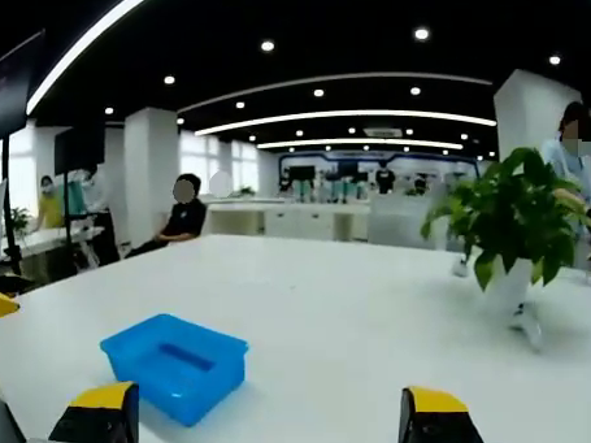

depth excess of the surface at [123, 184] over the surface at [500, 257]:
142 in
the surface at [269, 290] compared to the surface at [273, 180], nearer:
the surface at [269, 290]
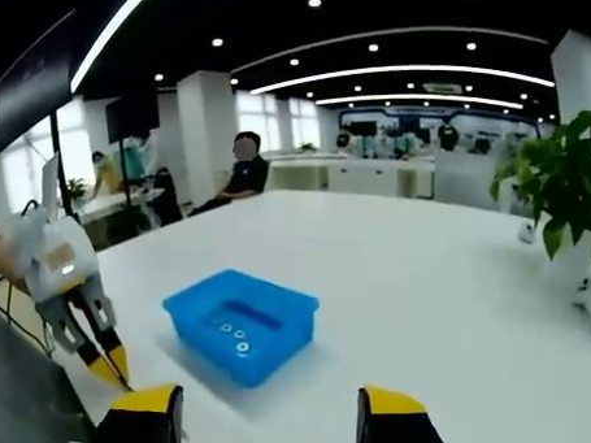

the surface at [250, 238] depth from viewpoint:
28 in
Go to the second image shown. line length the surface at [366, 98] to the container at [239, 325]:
226 in
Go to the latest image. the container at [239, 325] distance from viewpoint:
13 in
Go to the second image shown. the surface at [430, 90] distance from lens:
174 in
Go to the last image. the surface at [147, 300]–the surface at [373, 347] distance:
15 in
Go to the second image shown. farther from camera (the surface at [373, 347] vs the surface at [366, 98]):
the surface at [366, 98]
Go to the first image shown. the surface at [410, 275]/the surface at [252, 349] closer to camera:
the surface at [252, 349]
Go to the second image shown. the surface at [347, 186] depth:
110 in
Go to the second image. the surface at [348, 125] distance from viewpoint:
210 in
